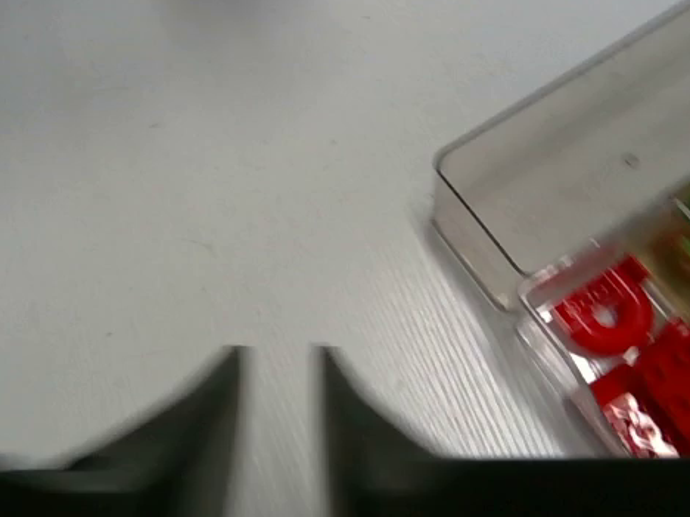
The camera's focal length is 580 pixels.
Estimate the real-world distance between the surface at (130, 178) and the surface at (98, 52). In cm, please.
approx. 11.3 centimetres

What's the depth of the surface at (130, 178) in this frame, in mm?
approx. 370 millimetres

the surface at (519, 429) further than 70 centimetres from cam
no

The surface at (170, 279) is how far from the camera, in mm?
approx. 342 millimetres

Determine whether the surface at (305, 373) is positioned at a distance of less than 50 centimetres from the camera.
yes

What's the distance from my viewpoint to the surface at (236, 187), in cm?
approx. 36.1 centimetres

